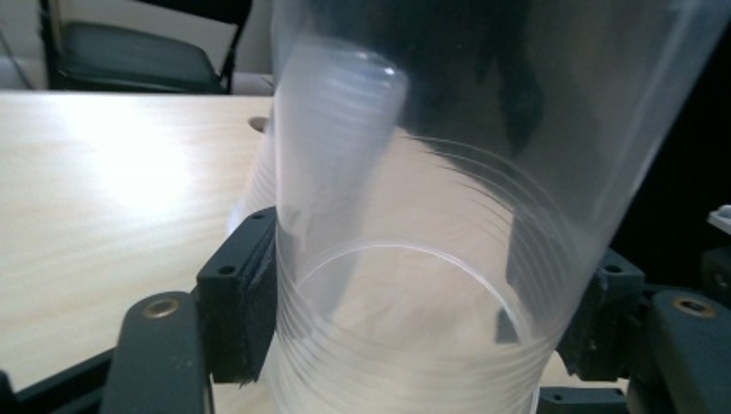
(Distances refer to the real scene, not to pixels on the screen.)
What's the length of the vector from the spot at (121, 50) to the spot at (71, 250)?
40.6 inches

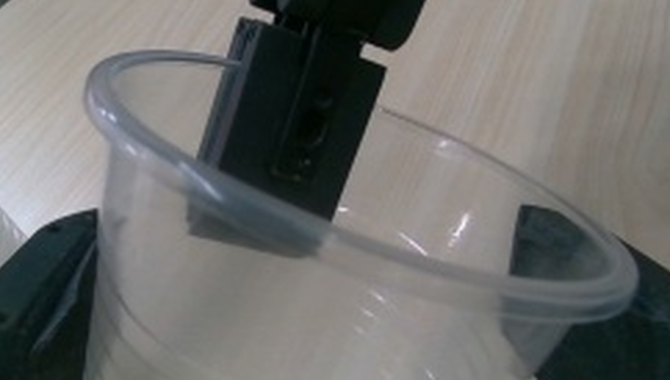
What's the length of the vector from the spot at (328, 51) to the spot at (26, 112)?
12.8 inches

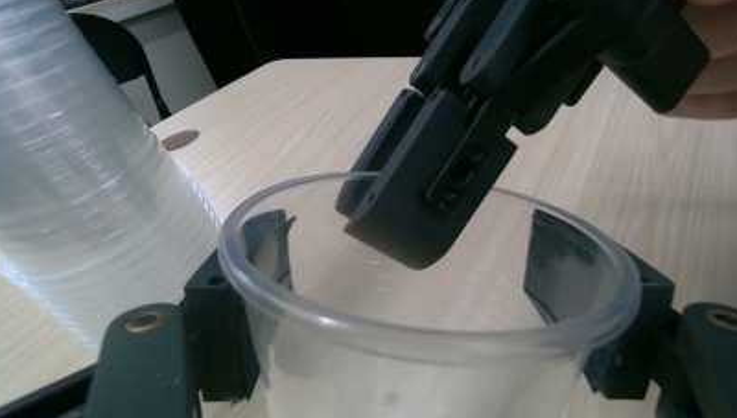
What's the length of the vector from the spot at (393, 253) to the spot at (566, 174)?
8.4 inches

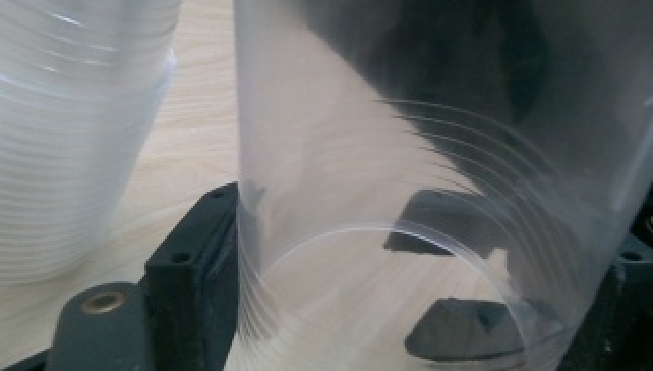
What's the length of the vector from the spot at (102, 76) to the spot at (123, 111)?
0.6 inches

